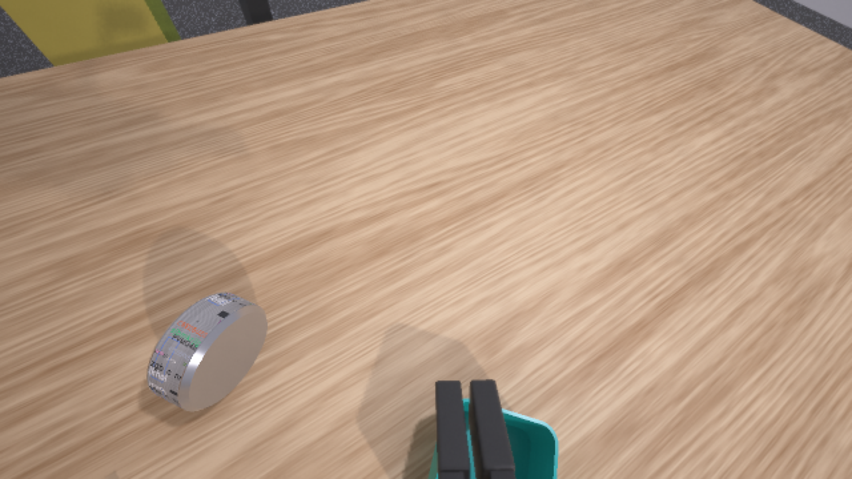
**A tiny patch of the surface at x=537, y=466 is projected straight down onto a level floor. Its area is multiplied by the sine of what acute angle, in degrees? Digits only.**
0

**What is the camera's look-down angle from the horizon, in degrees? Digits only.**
58

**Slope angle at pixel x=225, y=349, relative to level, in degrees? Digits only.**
90

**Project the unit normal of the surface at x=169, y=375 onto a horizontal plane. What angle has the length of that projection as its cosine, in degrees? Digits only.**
51

